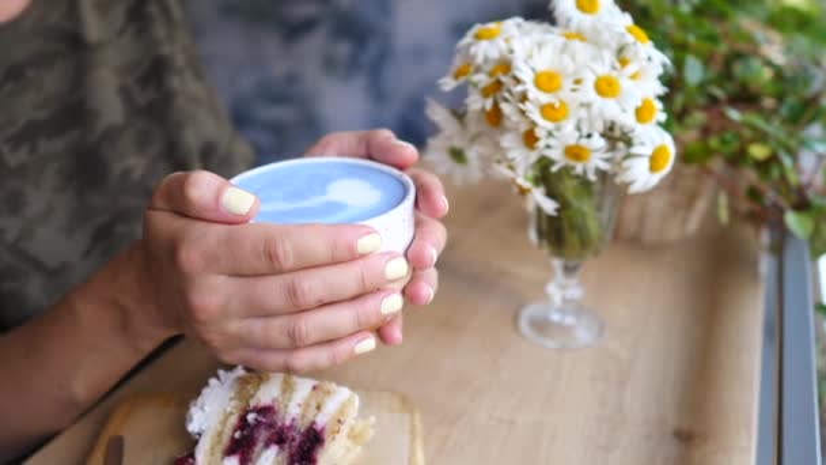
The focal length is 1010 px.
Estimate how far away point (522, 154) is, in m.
0.624
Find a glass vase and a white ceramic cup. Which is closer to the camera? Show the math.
Glass vase: pixel (569, 256), depth ≈ 70.1 cm
White ceramic cup: pixel (382, 222), depth ≈ 53.2 cm
Comparison: 53.2 < 70.1
Closer to the camera: white ceramic cup
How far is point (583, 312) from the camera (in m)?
0.756
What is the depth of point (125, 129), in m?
0.897
